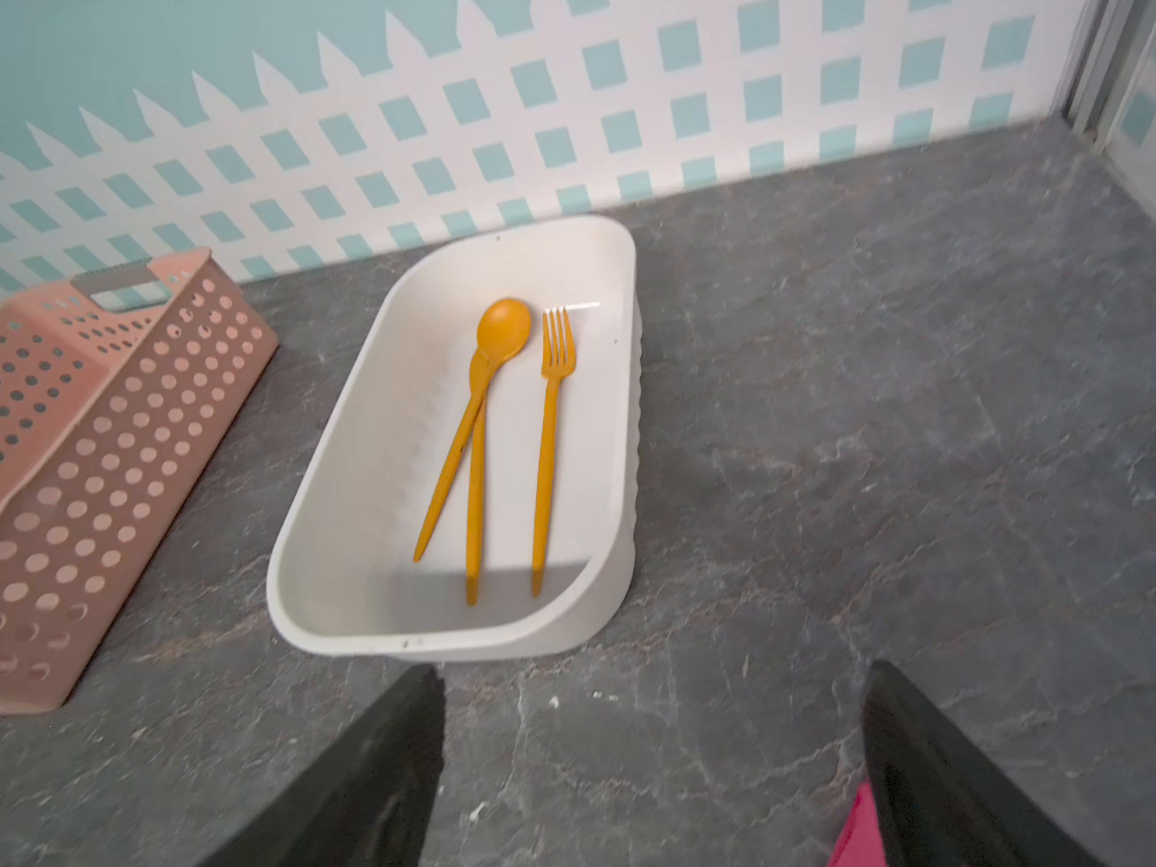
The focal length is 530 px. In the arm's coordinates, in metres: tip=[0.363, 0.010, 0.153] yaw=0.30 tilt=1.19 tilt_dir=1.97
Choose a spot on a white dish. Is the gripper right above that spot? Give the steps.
White dish: pixel (352, 474)
Where the gripper would land: (732, 797)
Gap right in the image ≈ -0.179 m
Gap up in the image ≈ 0.132 m
Image right, in the arm's axes = (cos(yaw), sin(yaw)) = (cos(0.30), sin(0.30)) = (0.955, 0.296)
Image up, in the arm's axes = (-sin(yaw), cos(yaw)) = (-0.296, 0.955)
Move = gap right · image right + gap up · image up = -0.179 · (0.955, 0.296) + 0.132 · (-0.296, 0.955) = (-0.210, 0.073) m
Goal = tip + move = (0.363, 0.010) + (-0.210, 0.073) = (0.153, 0.083) m
Length of the move = √((-0.210)² + 0.073²) = 0.222 m
Lined up (within 0.02 m)? 0.222 ≥ 0.02, so no
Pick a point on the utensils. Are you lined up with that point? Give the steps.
Utensils: pixel (478, 481)
Where the gripper would land: (732, 797)
Gap right in the image ≈ -0.128 m
Gap up in the image ≈ 0.143 m
Image right, in the arm's axes = (cos(yaw), sin(yaw)) = (cos(0.30), sin(0.30)) = (0.955, 0.296)
Image up, in the arm's axes = (-sin(yaw), cos(yaw)) = (-0.296, 0.955)
Move = gap right · image right + gap up · image up = -0.128 · (0.955, 0.296) + 0.143 · (-0.296, 0.955) = (-0.165, 0.099) m
Goal = tip + move = (0.363, 0.010) + (-0.165, 0.099) = (0.198, 0.109) m
Length of the move = √((-0.165)² + 0.099²) = 0.192 m
Lined up (within 0.02 m)? 0.192 ≥ 0.02, so no
